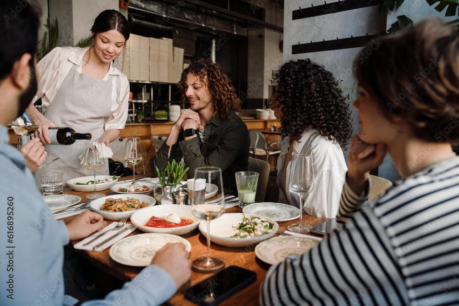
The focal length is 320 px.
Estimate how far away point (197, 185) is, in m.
0.950
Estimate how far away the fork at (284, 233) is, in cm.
117.3
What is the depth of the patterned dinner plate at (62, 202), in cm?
158.5
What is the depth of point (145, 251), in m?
1.032
